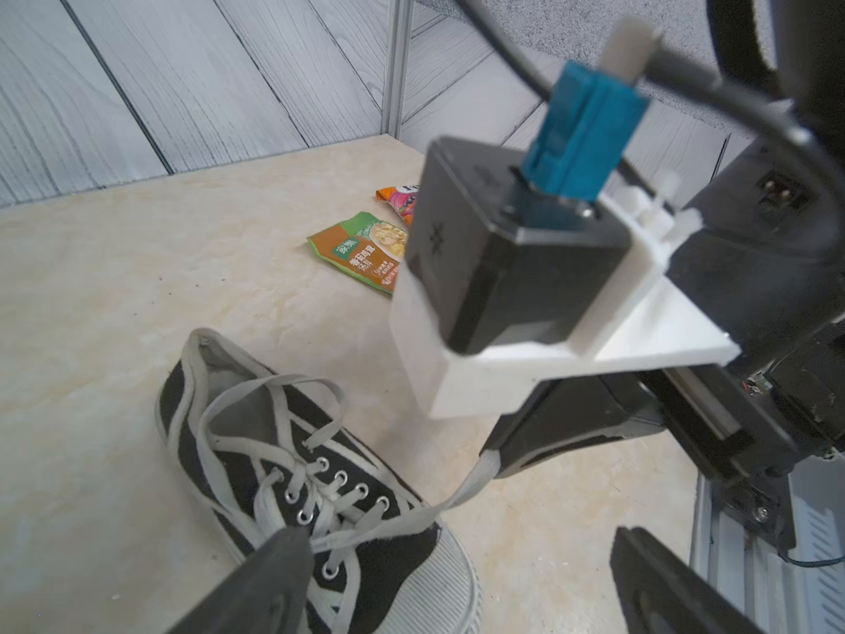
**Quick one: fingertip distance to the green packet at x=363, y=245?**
About 375 mm.

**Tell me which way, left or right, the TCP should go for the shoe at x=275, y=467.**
That's left.

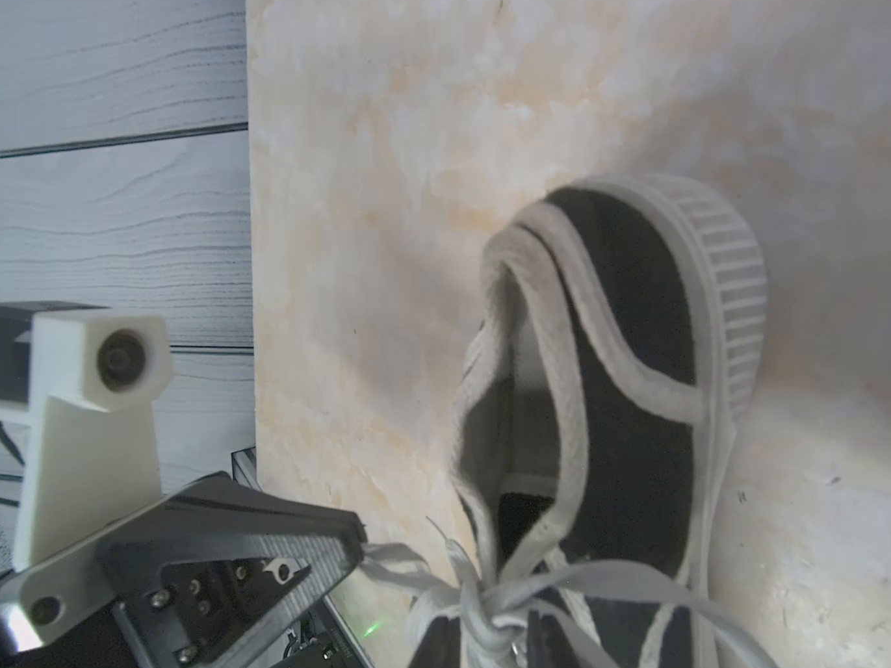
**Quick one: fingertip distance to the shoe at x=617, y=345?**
About 62 mm.

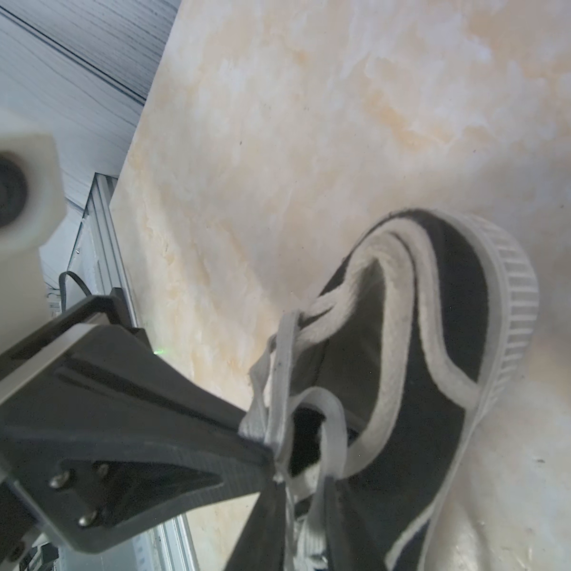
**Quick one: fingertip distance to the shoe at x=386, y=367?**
About 40 mm.

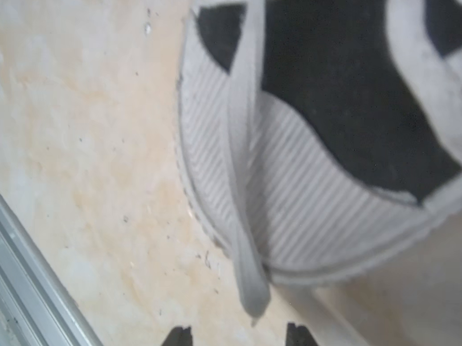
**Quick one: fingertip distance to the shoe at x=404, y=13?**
About 91 mm.

